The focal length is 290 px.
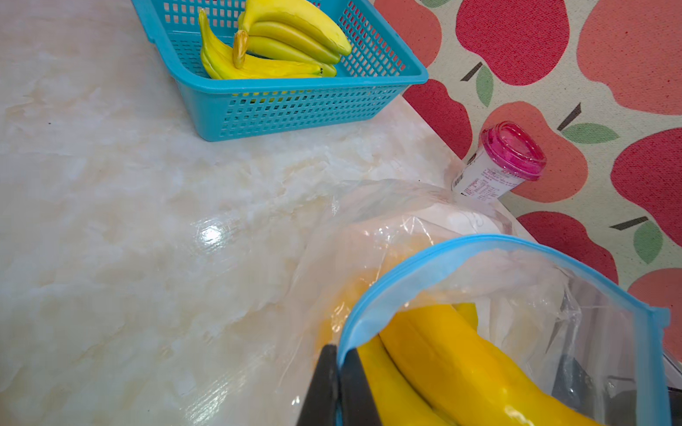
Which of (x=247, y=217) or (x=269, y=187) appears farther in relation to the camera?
(x=269, y=187)

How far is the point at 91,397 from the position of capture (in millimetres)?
200

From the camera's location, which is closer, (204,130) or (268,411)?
(268,411)

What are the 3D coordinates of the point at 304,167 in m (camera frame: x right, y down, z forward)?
(-0.048, -0.056, 0.376)

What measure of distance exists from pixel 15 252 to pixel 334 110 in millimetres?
331

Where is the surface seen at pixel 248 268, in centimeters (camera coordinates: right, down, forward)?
(-8.9, 4.8, 28.3)

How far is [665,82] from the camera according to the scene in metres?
0.374

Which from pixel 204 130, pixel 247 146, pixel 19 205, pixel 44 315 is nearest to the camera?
pixel 44 315

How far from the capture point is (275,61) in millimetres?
393

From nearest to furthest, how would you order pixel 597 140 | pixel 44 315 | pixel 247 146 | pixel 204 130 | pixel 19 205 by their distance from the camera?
1. pixel 44 315
2. pixel 19 205
3. pixel 204 130
4. pixel 247 146
5. pixel 597 140

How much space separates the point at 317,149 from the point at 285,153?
0.049 metres

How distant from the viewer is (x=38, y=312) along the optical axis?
208mm

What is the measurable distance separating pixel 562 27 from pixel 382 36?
267 mm

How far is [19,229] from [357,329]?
0.286 meters

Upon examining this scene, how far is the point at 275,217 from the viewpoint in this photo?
322mm

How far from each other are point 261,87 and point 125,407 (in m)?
0.248

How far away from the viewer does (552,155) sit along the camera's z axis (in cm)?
49.4

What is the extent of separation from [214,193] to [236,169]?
39mm

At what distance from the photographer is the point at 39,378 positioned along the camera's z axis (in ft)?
0.637

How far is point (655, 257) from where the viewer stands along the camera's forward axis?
45.4cm

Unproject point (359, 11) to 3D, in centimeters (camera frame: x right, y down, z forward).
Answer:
(3.2, -32.4, 48.1)

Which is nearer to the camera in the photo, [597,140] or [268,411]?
[268,411]

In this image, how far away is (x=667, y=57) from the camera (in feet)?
1.194
